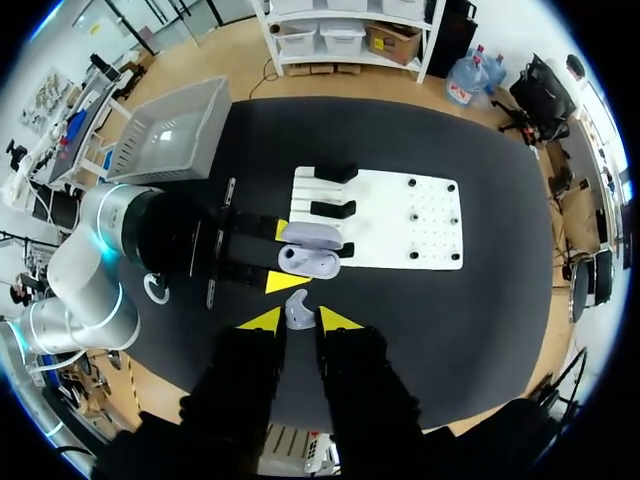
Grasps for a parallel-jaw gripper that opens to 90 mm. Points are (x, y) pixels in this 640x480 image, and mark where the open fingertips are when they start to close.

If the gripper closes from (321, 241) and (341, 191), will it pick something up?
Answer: No

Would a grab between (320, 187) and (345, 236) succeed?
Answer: No

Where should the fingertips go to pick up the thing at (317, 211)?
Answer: [[304, 214], [361, 208]]

